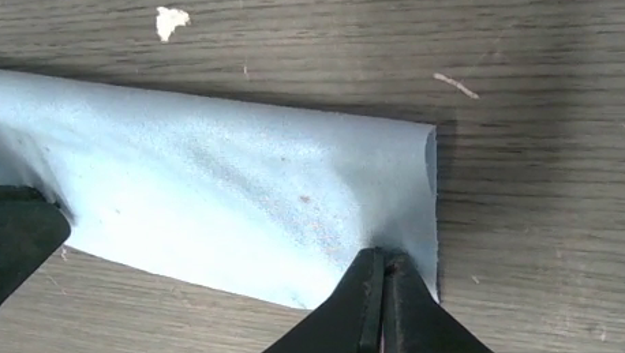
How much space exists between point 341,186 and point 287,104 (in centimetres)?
2.2

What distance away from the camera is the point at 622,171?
0.360ft

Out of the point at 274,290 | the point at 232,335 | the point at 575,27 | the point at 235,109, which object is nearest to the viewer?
the point at 575,27

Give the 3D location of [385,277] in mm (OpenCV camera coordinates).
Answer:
(16, 21, 124)

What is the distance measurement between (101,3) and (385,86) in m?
0.068

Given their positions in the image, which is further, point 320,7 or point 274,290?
point 274,290

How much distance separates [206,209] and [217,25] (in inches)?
2.03

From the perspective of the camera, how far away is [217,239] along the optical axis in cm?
16.7

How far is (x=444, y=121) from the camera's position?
4.74 inches

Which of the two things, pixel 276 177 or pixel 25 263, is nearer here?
pixel 276 177

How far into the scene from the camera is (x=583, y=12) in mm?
98

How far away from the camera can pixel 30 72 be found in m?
0.164

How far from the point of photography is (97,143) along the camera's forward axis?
0.529 ft

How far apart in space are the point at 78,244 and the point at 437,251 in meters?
0.117

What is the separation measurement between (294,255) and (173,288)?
55mm

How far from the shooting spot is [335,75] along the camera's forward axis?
12.6 cm

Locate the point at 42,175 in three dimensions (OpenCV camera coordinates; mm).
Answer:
(-77, 0, 181)

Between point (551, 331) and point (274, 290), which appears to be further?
point (274, 290)

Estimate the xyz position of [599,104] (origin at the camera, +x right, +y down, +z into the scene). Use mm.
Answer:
(54, -14, 105)

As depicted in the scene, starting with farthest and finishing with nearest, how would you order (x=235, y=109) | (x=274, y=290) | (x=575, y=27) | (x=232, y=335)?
(x=232, y=335) > (x=274, y=290) > (x=235, y=109) > (x=575, y=27)

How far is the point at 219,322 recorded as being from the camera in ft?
0.637

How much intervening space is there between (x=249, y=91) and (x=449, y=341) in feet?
0.250

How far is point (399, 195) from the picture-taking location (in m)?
0.130
